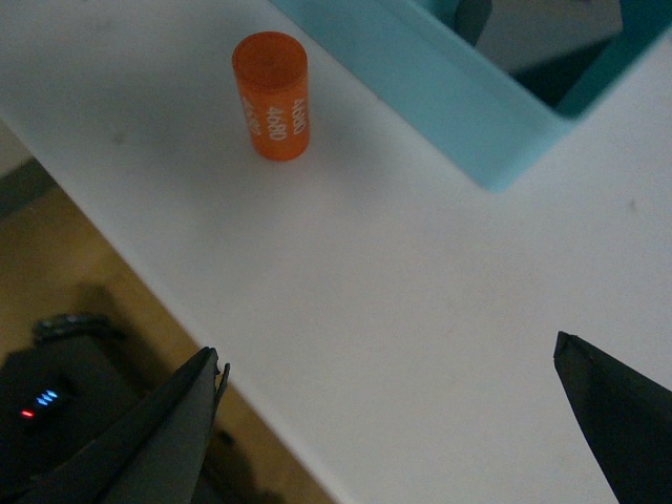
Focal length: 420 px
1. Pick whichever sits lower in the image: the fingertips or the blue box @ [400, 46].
The fingertips
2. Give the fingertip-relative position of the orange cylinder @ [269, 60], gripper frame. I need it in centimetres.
Left: 4.9 cm, up: 4.7 cm, forward: 20.2 cm
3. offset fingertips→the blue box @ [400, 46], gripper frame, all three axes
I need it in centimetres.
Right: 3.3 cm, up: 5.3 cm, forward: 23.0 cm
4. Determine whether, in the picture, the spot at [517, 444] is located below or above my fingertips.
Below
